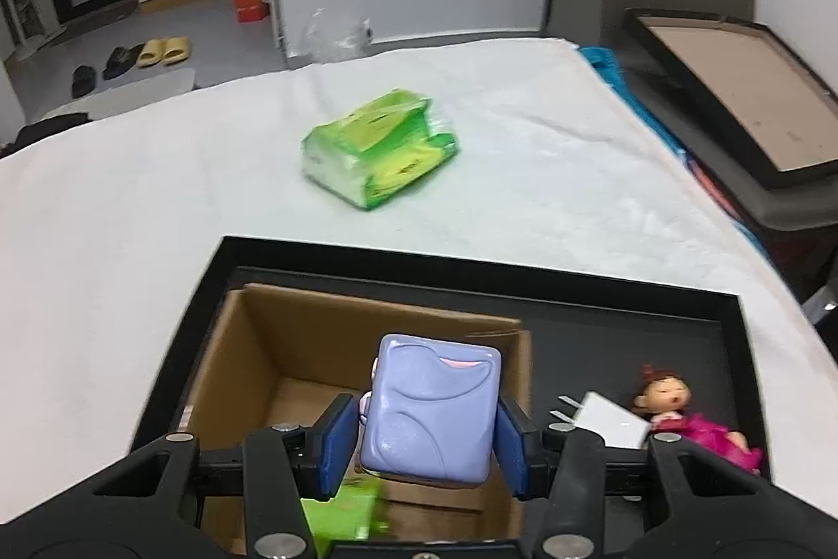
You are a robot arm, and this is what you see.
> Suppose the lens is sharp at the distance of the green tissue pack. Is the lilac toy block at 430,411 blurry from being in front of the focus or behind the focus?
in front of the focus
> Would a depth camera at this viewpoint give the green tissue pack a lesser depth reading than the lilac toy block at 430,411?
no
